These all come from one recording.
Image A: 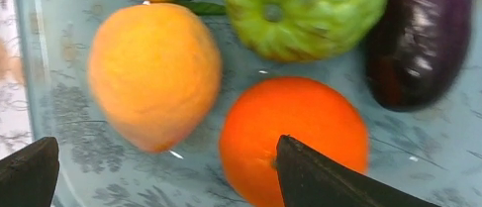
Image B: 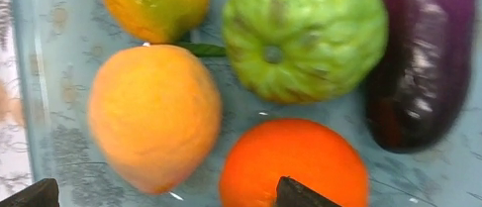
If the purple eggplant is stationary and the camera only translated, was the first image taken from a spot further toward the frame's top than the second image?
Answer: No.
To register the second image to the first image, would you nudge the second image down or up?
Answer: Up.
